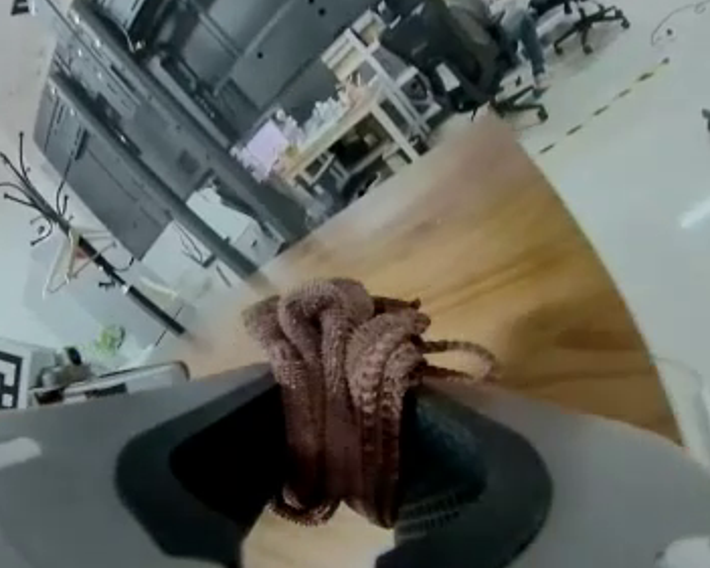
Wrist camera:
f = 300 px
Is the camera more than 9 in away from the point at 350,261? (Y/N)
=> Y
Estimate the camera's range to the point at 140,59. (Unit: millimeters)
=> Somewhere near 443 mm.
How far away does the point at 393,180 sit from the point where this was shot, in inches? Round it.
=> I'd estimate 19 in.
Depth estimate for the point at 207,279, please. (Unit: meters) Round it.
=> Maybe 2.21 m.
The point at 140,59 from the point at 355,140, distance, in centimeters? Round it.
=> My estimate is 297 cm.
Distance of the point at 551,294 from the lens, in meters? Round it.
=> Somewhere near 0.18 m.
